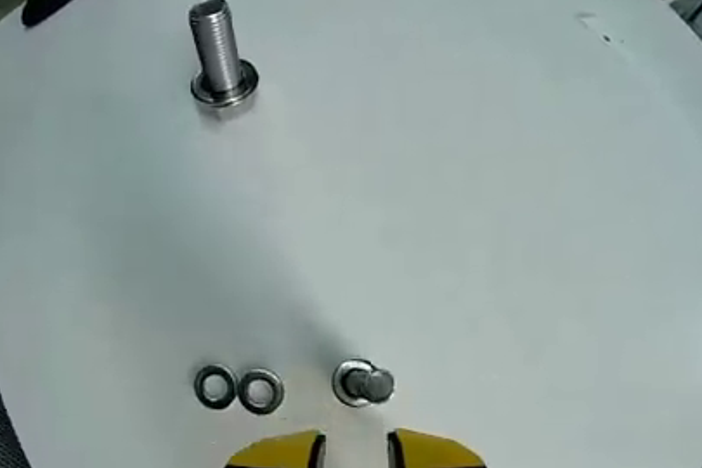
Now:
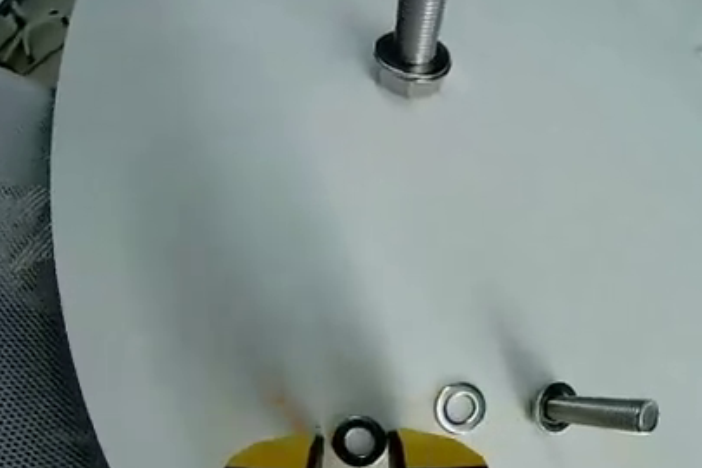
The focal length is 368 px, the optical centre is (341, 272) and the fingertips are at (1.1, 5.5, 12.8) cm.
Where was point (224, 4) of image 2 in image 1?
[96, 49]
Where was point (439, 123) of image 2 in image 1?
[247, 140]
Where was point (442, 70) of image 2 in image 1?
[247, 90]
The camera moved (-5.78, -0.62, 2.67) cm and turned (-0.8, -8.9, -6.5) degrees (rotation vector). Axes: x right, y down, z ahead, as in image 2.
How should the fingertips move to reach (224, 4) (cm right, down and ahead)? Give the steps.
Match in image 1: (96, 49)
Lens distortion: too large to triangulate
Estimated depth ≈ 19.6 cm
Right of the camera ≈ -8.2 cm
Down from the camera ≈ -18.7 cm
Offset = (right, down, depth) - fingertips = (-8.2, -18.7, 19.6) - (1.1, 5.5, 12.8) = (-9.3, -24.2, 6.8) cm
Between the fingers? no
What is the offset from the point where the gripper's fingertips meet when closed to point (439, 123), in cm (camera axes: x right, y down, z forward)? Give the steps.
Match in image 1: (247, 140)
Lens distortion: too large to triangulate
Estimated depth ≈ 15.8 cm
Right of the camera ≈ 4.6 cm
Down from the camera ≈ -7.0 cm
Offset = (right, down, depth) - fingertips = (4.6, -7.0, 15.8) - (1.1, 5.5, 12.8) = (3.5, -12.5, 3.0) cm
Between the fingers? no
